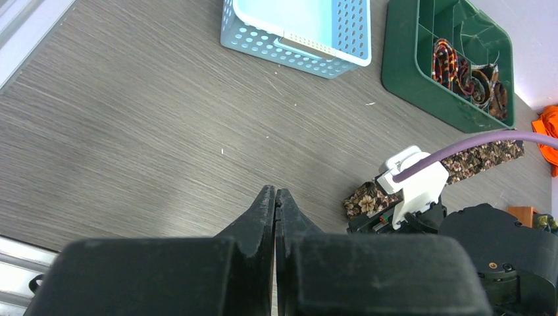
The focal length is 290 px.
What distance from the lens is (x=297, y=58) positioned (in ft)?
1.32

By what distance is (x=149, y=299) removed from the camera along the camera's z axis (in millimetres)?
30

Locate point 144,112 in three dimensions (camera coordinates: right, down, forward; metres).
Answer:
(-0.158, -0.056, 0.332)

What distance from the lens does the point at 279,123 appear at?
41.4 cm

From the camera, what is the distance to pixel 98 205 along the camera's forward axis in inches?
11.68

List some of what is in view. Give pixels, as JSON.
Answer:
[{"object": "tie", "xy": [363, 199]}]

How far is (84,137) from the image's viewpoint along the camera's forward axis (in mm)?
301

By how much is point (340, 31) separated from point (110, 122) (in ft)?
1.21

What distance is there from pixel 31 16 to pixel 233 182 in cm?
29.1

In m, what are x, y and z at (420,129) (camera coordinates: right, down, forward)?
(0.280, -0.060, 0.560)

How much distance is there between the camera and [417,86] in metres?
0.49

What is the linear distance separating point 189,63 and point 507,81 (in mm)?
645

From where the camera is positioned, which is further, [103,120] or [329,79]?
[329,79]

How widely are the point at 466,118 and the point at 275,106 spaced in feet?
1.32

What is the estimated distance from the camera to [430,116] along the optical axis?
581 millimetres

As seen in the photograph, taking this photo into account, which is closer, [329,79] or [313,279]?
[313,279]

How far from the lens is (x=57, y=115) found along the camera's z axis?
293mm

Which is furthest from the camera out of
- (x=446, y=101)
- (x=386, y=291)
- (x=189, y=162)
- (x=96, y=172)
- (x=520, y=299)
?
(x=446, y=101)
